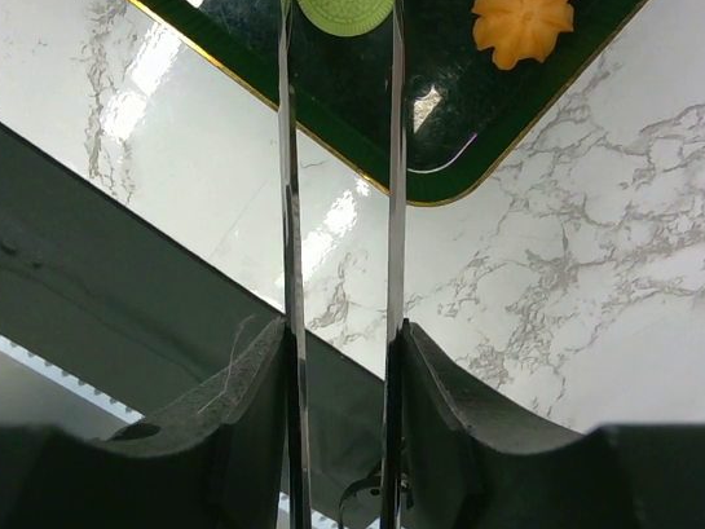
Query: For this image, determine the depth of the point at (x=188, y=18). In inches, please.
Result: 8.3 in
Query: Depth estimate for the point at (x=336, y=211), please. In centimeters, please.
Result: 25.8 cm
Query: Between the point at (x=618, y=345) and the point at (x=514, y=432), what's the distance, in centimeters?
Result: 25.4 cm
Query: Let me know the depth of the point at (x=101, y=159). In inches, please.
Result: 9.8 in
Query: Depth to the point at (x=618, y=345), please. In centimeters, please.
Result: 28.8 cm
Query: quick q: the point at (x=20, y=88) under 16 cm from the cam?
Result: no
